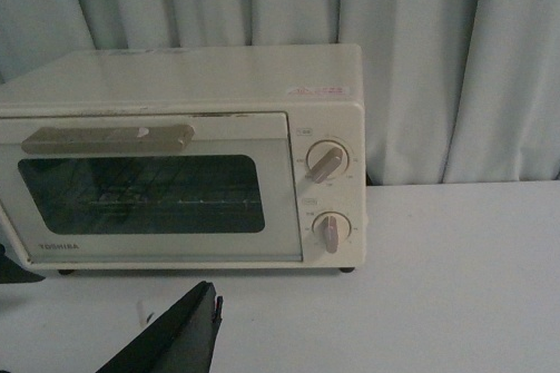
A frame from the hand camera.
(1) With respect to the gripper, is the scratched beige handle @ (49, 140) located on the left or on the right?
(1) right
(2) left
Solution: 2
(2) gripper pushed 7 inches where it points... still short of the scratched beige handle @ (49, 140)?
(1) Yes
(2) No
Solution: 1
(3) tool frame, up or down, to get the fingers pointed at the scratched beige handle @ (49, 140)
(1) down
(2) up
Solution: 1
